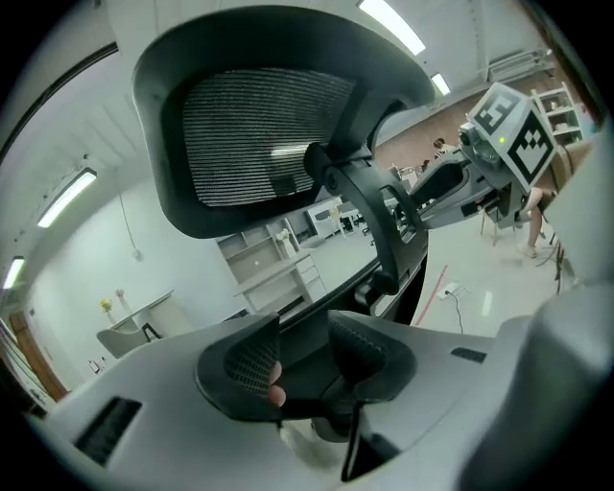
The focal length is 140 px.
point (226, 315) depth from viewpoint	1.52 m.
lens-to-point (433, 185) distance	0.16 m.
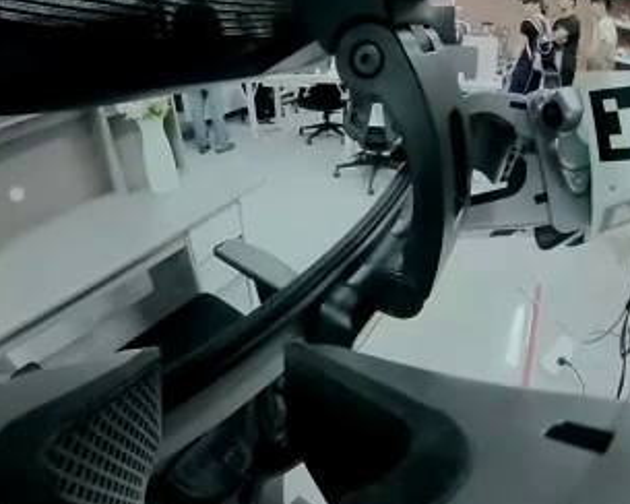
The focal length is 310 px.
point (310, 114) depth from viewpoint	3.81 m.
lens-to-point (368, 139) distance	2.19 m.
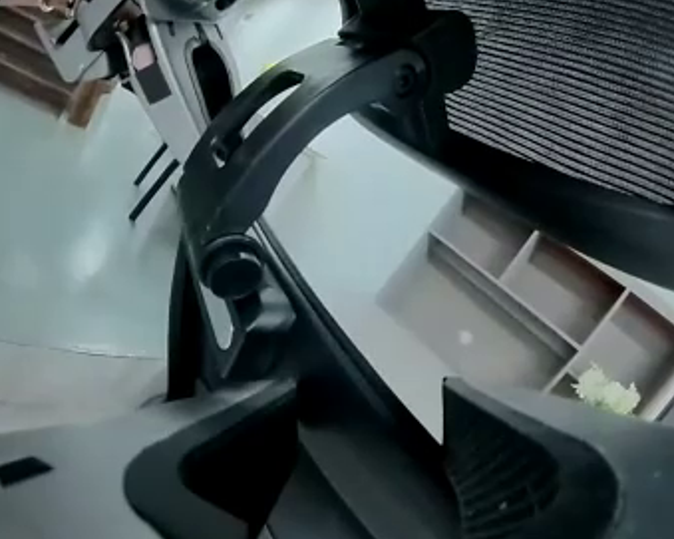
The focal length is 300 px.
point (92, 329) depth from viewpoint	0.92 m.
lens-to-point (414, 245) distance	1.08 m.
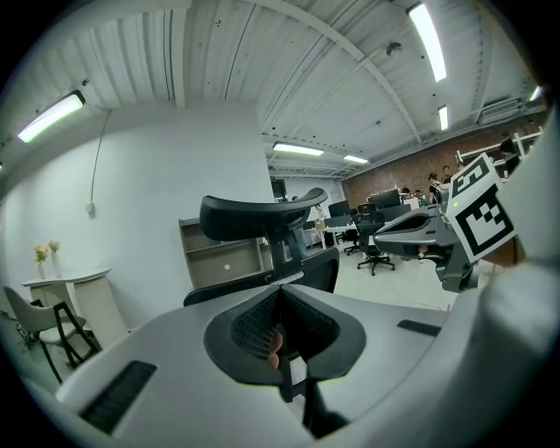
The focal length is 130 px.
point (311, 237) depth from viewpoint	4.81 m.
lens-to-point (206, 127) distance	1.18 m.
